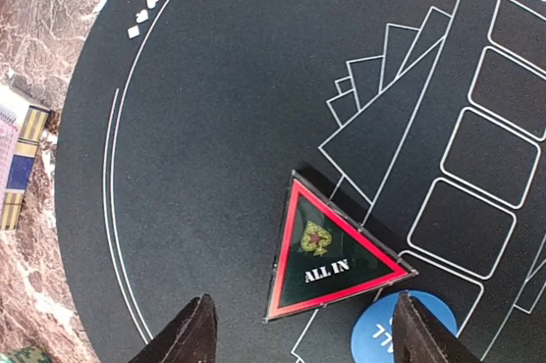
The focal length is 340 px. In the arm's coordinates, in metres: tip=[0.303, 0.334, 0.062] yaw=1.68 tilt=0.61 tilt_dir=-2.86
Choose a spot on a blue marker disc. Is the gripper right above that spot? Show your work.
Blue marker disc: pixel (372, 336)
Where the gripper would land: (316, 284)
Gap right in the picture ~ 0.025 m
Gap up in the picture ~ -0.027 m
Picture right, in the arm's axes = (cos(yaw), sin(yaw)) = (cos(1.68), sin(1.68)) = (-0.109, 0.994)
Picture up, in the arm's axes = (-sin(yaw), cos(yaw)) = (-0.994, -0.109)
Move = gap right * picture right + gap up * picture up = 0.025 * (-0.109, 0.994) + (-0.027) * (-0.994, -0.109) = (0.024, 0.028) m
Target = tip + move = (0.303, 0.334) + (0.024, 0.028) = (0.327, 0.362) m
Distance to move = sqrt(0.024**2 + 0.028**2) = 0.037 m
Lined up (within 0.02 m)? 0.037 >= 0.02, so no
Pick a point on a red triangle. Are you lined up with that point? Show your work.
Red triangle: pixel (398, 271)
Where the gripper would land: (316, 284)
Gap right in the picture ~ 0.035 m
Gap up in the picture ~ 0.004 m
Picture right, in the arm's axes = (cos(yaw), sin(yaw)) = (cos(1.68), sin(1.68)) = (-0.109, 0.994)
Picture up, in the arm's axes = (-sin(yaw), cos(yaw)) = (-0.994, -0.109)
Move = gap right * picture right + gap up * picture up = 0.035 * (-0.109, 0.994) + 0.004 * (-0.994, -0.109) = (-0.008, 0.034) m
Target = tip + move = (0.303, 0.334) + (-0.008, 0.034) = (0.295, 0.368) m
Distance to move = sqrt((-0.008)**2 + 0.034**2) = 0.035 m
Lined up (within 0.02 m)? 0.035 >= 0.02, so no
